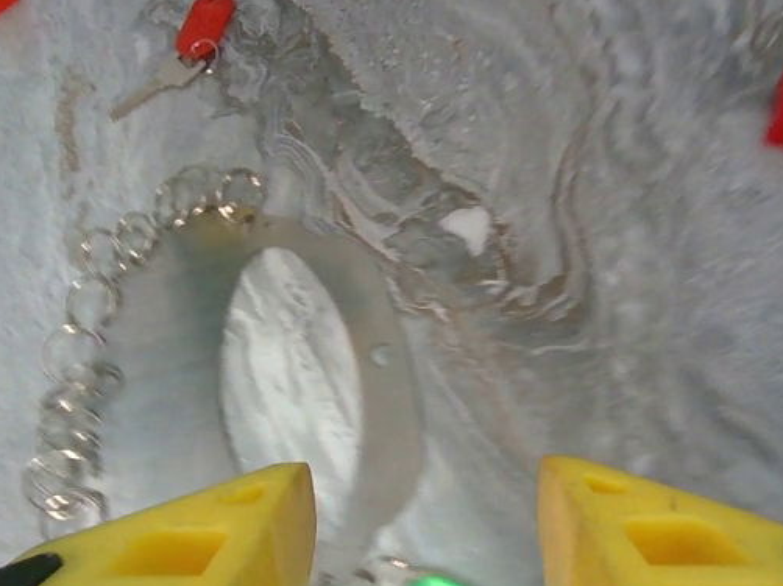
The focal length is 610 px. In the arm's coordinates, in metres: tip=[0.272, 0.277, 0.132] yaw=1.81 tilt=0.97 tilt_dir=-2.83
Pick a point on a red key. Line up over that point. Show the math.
Red key: at (201, 33)
Going straight down, the gripper lands at: (466, 549)
Offset right in the image: about -0.118 m
Offset up in the image: about 0.233 m
Image right, in the arm's axes = (cos(yaw), sin(yaw)) = (cos(1.81), sin(1.81)) = (-0.237, 0.972)
Image up, in the arm's axes = (-sin(yaw), cos(yaw)) = (-0.972, -0.237)
Move = offset right * image right + offset up * image up = -0.118 * (-0.237, 0.972) + 0.233 * (-0.972, -0.237) = (-0.199, -0.170) m
Goal = tip + move = (0.272, 0.277) + (-0.199, -0.170) = (0.073, 0.107) m
Distance to move = sqrt((-0.199)^2 + (-0.170)^2) = 0.262 m
Lined up before moving (within 0.02 m)? 0.262 >= 0.02, so no
